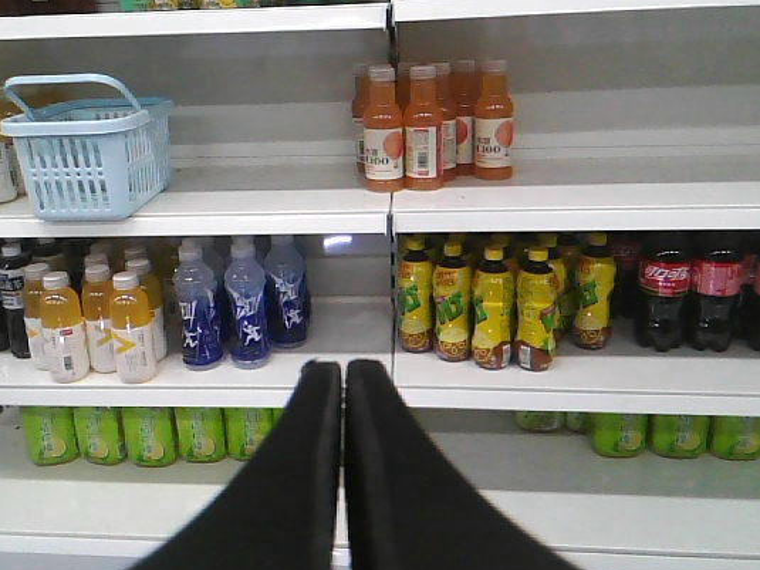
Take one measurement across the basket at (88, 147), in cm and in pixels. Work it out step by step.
Actual size ≈ 24.8 cm
Opposite edges: (14, 147), (168, 147)
Size in pixels = 168 - 14 = 154 px
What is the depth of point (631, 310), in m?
1.279
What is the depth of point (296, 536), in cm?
6.8
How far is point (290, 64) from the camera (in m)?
1.325
